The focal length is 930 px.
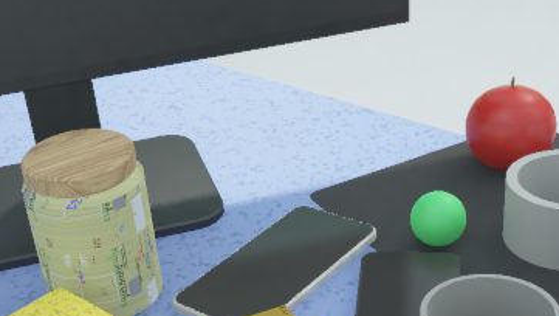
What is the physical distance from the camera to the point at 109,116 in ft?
3.105

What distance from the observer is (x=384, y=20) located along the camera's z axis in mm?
791

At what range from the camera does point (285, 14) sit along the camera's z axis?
0.764m

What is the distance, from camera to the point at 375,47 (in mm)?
2923

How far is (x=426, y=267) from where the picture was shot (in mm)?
645

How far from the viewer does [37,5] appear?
70.5 centimetres
